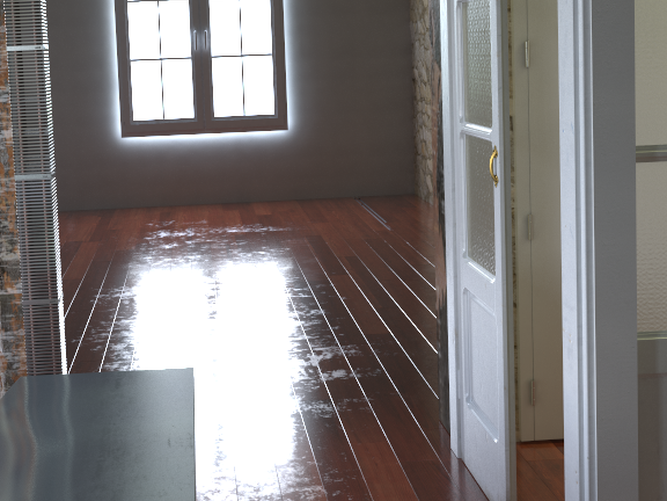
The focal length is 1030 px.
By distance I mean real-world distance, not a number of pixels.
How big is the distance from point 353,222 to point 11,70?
5.67 meters

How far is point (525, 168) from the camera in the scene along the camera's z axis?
3666 mm

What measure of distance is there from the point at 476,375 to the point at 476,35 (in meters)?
1.11

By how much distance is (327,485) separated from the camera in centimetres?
352

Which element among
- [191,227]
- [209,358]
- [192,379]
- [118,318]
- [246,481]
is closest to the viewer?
[192,379]

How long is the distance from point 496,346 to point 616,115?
1.06 metres

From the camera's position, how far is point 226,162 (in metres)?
9.76

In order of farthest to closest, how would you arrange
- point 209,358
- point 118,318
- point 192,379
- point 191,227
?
1. point 191,227
2. point 118,318
3. point 209,358
4. point 192,379

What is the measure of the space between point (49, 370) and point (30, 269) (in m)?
0.33

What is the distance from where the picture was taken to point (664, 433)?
2.65 m

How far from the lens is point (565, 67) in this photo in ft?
7.90

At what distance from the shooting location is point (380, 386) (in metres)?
4.50

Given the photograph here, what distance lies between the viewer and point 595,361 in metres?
2.47

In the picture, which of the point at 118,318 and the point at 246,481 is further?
the point at 118,318

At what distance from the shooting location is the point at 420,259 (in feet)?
23.2

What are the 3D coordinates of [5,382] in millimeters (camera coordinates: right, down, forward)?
(-1045, 420, 3244)

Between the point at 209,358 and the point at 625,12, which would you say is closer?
the point at 625,12

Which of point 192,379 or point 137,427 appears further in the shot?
point 192,379

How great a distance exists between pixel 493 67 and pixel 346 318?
2776mm

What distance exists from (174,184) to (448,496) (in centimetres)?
672

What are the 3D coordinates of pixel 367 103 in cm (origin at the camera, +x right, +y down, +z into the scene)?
(33, -141, 984)

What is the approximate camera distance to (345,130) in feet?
32.4

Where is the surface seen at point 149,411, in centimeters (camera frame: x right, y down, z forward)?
(-41, 36, 230)
